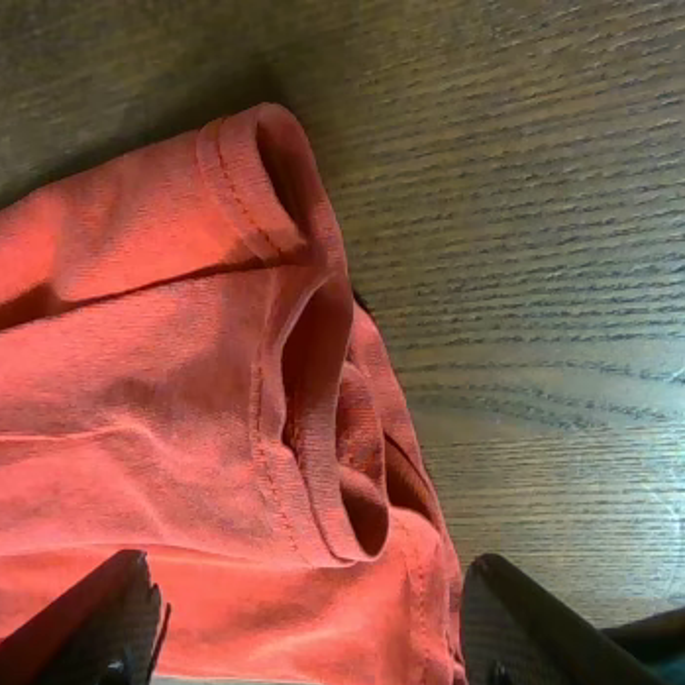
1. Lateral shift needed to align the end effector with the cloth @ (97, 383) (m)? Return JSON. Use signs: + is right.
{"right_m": -0.054}
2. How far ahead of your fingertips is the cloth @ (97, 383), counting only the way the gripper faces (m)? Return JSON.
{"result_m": 0.073}
